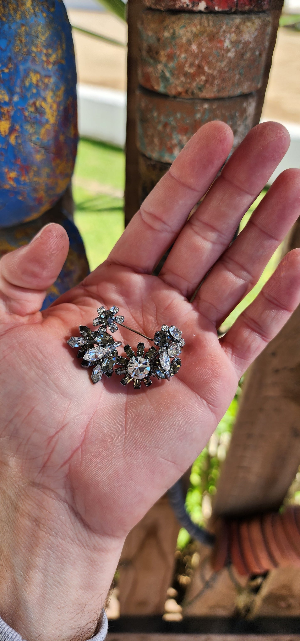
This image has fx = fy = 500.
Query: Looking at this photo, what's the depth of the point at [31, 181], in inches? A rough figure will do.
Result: Somewhere near 8 in.
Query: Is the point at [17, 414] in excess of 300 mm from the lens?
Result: no
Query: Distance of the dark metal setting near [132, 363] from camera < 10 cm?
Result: no
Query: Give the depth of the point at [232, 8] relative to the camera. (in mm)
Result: Somewhere near 184 mm.
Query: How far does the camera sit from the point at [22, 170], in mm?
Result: 207 mm.
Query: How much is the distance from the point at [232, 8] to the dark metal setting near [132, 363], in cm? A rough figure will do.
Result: ~14 cm
